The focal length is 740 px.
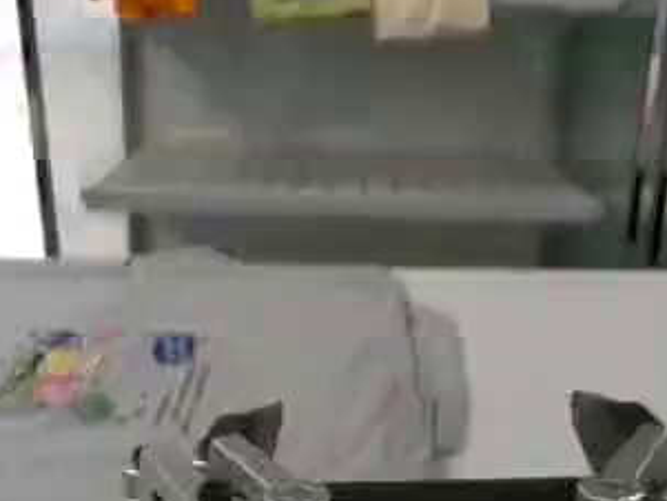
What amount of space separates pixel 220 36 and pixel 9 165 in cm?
69.9

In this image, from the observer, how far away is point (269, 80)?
1588 millimetres

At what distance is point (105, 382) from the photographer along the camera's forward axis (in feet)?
1.736

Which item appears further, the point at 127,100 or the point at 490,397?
the point at 127,100

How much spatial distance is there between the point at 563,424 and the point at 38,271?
1.694 feet

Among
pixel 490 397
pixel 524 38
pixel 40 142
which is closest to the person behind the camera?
pixel 490 397

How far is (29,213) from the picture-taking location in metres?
1.943

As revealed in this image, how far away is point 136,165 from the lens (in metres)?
1.456

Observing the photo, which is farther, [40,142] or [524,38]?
[524,38]

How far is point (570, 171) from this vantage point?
4.817 feet

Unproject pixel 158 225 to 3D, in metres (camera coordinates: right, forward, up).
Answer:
(-0.378, 1.660, 0.055)

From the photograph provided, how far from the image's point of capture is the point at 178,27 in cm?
156.6

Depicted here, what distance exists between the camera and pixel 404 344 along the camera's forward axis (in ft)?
1.918

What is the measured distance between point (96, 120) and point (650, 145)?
1152mm

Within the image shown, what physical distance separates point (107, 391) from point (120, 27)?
1.229m

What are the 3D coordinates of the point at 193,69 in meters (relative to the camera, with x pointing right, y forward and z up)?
(-0.289, 1.589, 0.379)

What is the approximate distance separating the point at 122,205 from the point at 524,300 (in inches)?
32.07

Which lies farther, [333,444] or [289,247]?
[289,247]

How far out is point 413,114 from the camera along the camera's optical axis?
1.593m

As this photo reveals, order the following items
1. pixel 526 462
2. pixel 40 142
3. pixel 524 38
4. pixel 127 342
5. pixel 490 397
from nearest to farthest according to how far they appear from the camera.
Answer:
pixel 526 462 → pixel 490 397 → pixel 127 342 → pixel 40 142 → pixel 524 38

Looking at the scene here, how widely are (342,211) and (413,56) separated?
476 millimetres

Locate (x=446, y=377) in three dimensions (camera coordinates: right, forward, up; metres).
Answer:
(0.083, 0.531, -0.093)

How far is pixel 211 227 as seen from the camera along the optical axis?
1.665 meters
